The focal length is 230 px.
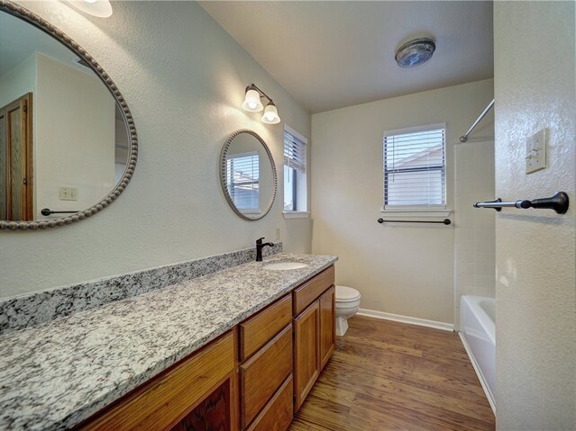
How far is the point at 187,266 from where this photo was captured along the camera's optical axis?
1.27 m

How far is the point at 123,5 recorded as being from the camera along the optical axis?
3.41 ft

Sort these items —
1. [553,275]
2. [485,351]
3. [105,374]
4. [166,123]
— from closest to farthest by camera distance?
[105,374] < [553,275] < [166,123] < [485,351]

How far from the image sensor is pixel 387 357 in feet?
6.14

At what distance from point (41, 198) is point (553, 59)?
1591mm

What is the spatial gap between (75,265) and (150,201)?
0.39m

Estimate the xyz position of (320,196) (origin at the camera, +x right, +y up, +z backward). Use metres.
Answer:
(0.40, 0.23, -2.88)

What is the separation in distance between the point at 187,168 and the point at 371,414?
5.83 feet

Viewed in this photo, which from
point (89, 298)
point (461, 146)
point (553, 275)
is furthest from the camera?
point (461, 146)

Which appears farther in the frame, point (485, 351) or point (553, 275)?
point (485, 351)

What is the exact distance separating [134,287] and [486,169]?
2843mm

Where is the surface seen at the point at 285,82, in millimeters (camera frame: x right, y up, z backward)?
(-26, 1265, -2217)

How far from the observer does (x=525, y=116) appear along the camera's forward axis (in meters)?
0.77

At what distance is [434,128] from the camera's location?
237 cm

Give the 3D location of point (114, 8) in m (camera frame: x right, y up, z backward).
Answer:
(-0.75, 0.90, -1.01)

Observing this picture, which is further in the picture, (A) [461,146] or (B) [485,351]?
(A) [461,146]

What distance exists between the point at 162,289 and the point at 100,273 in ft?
0.87

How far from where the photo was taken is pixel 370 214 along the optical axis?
2611 millimetres

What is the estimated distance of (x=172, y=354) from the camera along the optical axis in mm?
604

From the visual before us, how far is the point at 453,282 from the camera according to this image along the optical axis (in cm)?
228

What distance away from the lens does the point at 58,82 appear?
0.85 meters

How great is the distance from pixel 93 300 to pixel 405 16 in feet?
7.39

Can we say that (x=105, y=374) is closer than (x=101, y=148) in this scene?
Yes
